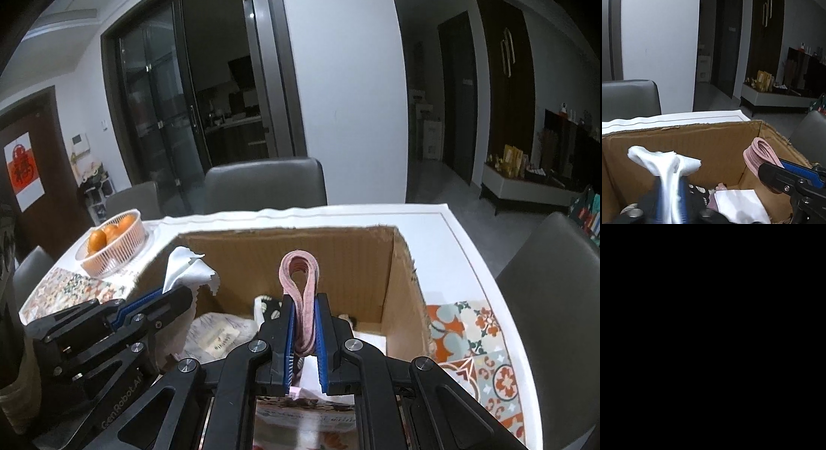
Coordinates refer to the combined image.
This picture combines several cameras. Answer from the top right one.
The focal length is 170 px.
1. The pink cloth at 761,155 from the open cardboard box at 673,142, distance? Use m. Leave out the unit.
0.108
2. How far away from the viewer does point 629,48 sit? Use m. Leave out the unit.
1.063
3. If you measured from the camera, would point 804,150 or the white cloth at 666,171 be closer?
white cloth at 666,171
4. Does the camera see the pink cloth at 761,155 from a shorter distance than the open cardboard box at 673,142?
yes
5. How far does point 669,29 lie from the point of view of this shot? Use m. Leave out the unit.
1.133
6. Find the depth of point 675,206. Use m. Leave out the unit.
0.085
